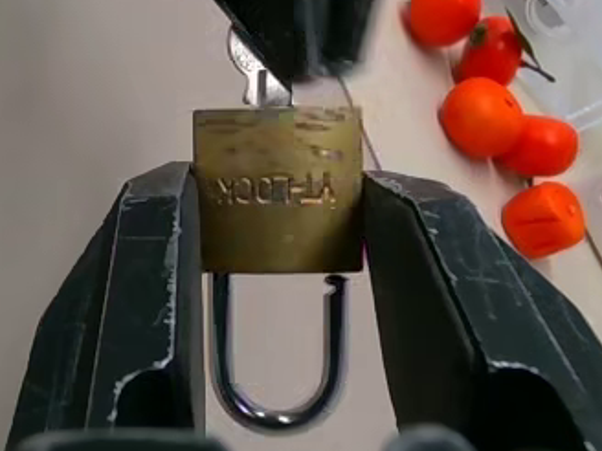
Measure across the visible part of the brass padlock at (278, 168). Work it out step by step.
True size ≈ 2.4 cm
Edge pixels: (278, 109), (278, 272)
Size in the image = 272 − 109 = 163 px
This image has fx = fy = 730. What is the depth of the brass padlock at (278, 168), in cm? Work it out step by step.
Distance from the camera = focal length × true size ÷ size in the image = 730 × 2.4 ÷ 163 = 10.7 cm
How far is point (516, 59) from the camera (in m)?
0.380
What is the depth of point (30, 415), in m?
0.063
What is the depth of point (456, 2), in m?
0.371
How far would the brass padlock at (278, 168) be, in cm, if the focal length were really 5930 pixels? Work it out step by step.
Distance from the camera = focal length × true size ÷ size in the image = 5930 × 2.4 ÷ 163 = 87.3 cm
